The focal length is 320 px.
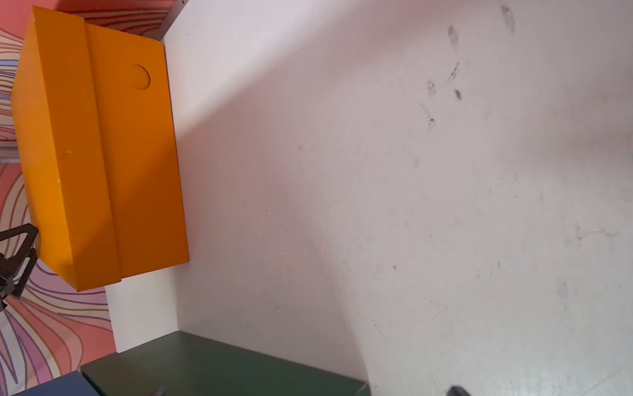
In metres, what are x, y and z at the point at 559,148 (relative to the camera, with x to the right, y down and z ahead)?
(0.103, -0.019, 0.138)

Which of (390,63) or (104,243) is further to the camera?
(104,243)

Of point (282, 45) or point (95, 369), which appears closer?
point (282, 45)

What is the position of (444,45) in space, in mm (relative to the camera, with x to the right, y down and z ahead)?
(65, -72, 170)

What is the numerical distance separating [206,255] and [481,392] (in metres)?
0.294

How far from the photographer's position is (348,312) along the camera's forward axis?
0.221m

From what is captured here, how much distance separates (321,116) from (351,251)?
0.300 feet

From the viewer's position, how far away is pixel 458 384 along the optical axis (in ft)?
0.558

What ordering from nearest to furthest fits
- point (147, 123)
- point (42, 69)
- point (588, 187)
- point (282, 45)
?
point (588, 187) → point (282, 45) → point (42, 69) → point (147, 123)

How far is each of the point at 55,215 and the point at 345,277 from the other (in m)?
0.336

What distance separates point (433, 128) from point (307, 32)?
0.119 m

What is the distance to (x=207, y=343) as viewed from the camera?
0.357 meters

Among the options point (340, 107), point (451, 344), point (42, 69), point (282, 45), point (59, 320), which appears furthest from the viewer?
point (59, 320)

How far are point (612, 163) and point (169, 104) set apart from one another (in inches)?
16.00

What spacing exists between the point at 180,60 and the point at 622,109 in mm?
381

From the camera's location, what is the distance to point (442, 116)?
17.2 cm

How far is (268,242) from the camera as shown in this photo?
0.280m

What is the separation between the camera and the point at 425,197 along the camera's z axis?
0.589ft

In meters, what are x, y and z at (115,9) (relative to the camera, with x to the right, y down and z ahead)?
(-0.241, -0.208, 0.395)

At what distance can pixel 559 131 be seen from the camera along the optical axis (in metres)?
0.138

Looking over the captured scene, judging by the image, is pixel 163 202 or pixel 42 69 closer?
pixel 42 69

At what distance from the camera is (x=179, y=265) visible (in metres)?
0.414

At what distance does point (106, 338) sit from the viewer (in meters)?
0.745
